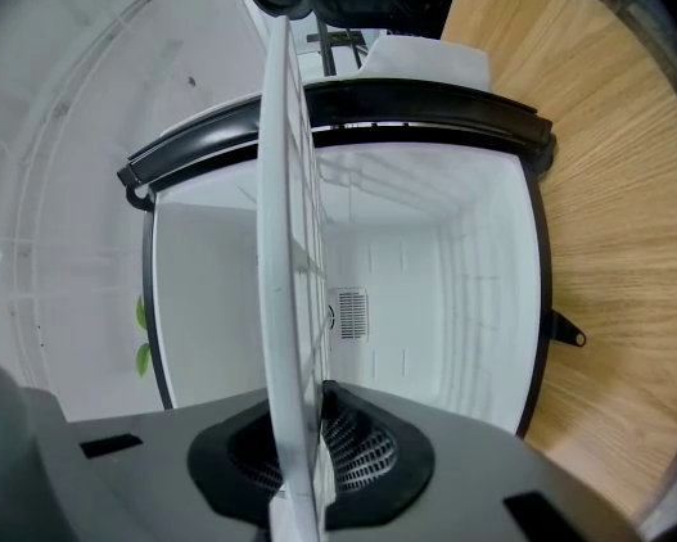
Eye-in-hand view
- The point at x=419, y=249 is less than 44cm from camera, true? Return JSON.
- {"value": true}
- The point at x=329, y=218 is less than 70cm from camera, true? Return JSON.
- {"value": true}
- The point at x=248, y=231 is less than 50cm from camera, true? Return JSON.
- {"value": true}
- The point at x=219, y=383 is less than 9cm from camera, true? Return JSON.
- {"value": false}
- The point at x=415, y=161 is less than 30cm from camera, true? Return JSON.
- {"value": true}
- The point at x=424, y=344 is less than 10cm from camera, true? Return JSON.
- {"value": false}
